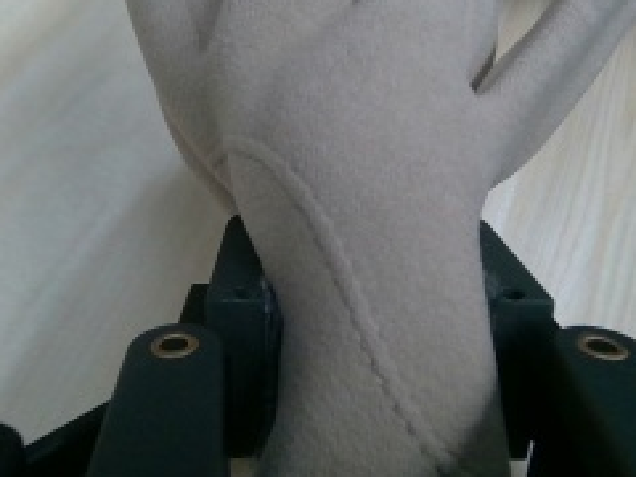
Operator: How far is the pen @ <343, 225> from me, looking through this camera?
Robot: Not in view.
Operator: Give a pixel on the glove, and its distance along the optical axis in centimetres.
Robot: <351, 99>, 8.3 centimetres
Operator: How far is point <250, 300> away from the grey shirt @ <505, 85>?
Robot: Not in the image.
Operator: how far away is point <457, 351> from the camera in this shot
Robot: Approx. 7.5 centimetres.
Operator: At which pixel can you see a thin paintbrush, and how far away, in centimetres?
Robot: Thin paintbrush not found.
